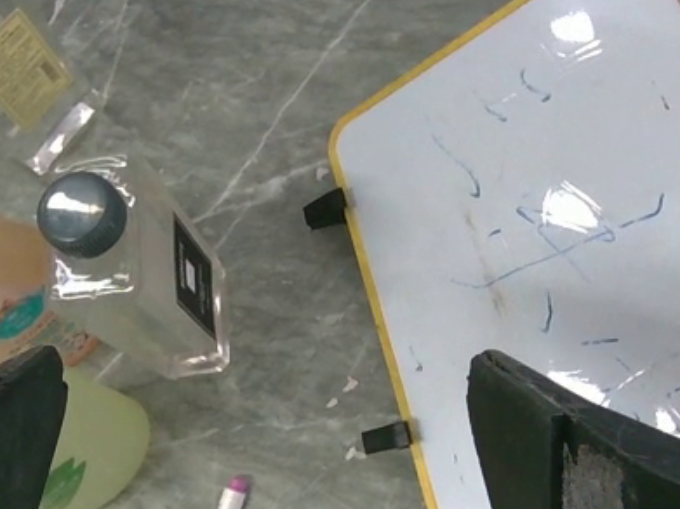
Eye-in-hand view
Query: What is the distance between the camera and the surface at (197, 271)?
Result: 37.7 centimetres
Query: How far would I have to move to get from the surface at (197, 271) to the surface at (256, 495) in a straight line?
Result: 13.9 centimetres
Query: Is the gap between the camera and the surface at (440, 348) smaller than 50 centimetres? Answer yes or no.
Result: yes
